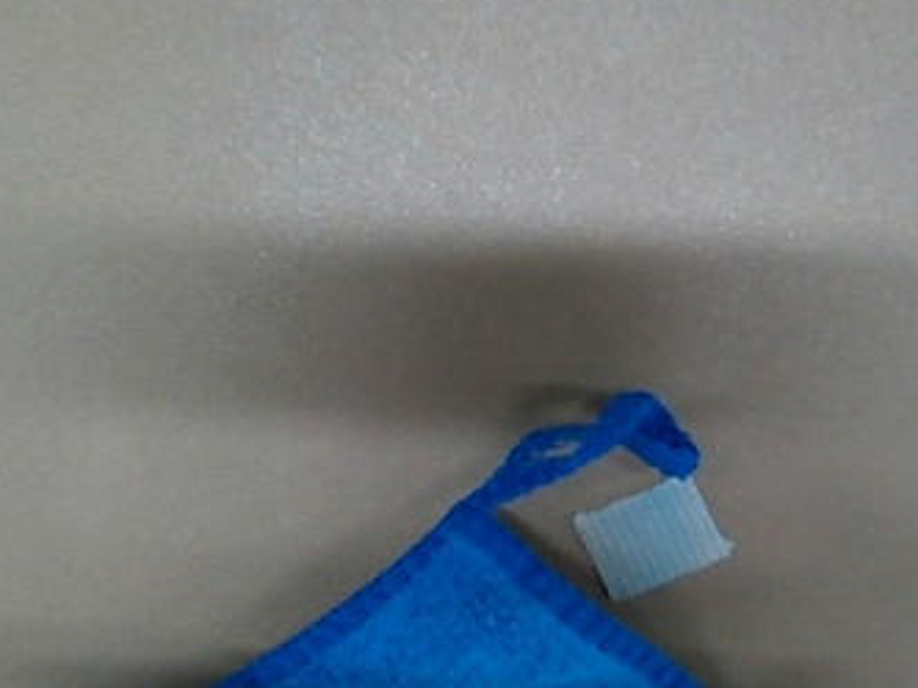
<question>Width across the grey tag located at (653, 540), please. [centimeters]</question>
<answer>2.2</answer>
